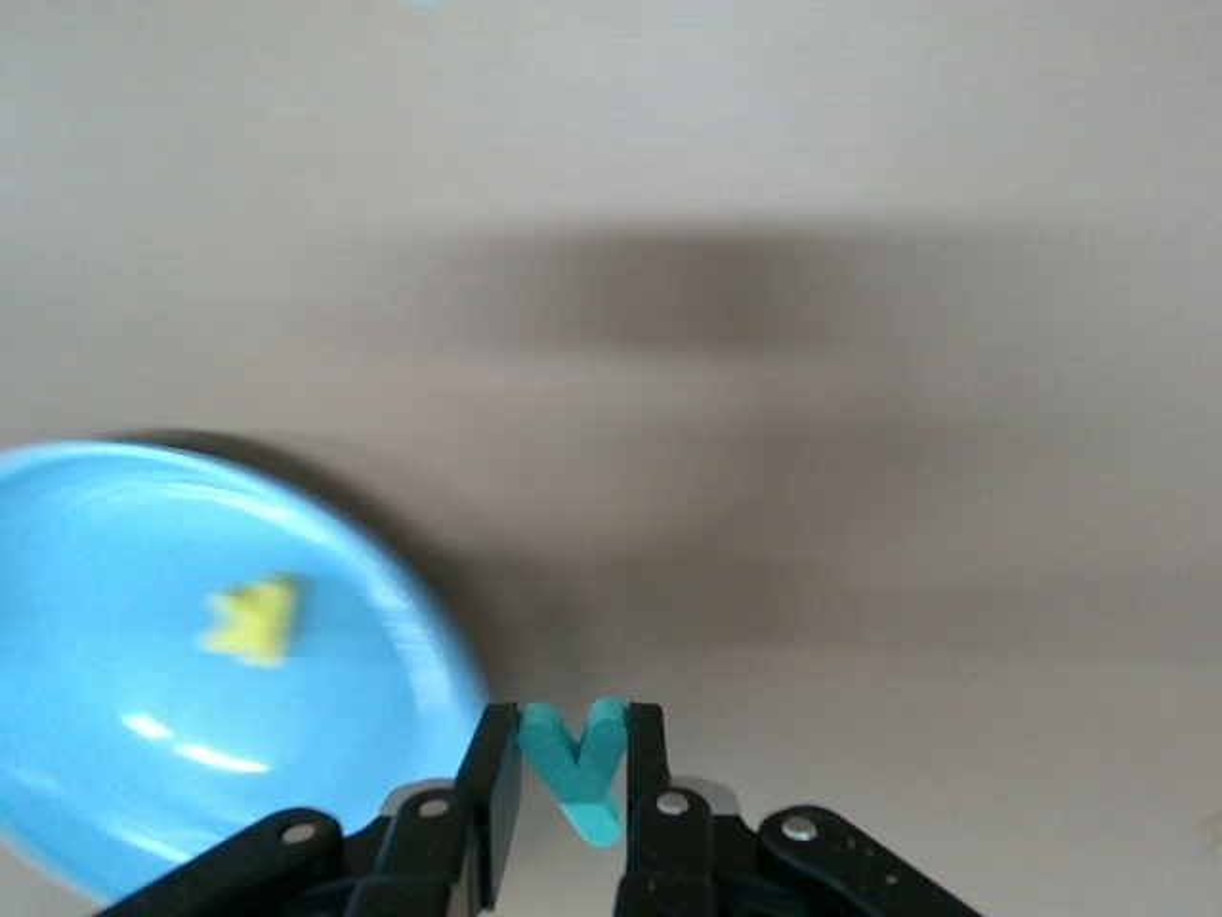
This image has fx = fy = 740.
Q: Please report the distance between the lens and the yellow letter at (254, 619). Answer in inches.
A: 9.4
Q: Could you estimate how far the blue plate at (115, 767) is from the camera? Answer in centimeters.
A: 27.2
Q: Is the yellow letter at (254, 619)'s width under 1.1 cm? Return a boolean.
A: false
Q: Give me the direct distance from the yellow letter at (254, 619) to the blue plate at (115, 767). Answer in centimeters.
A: 9.8
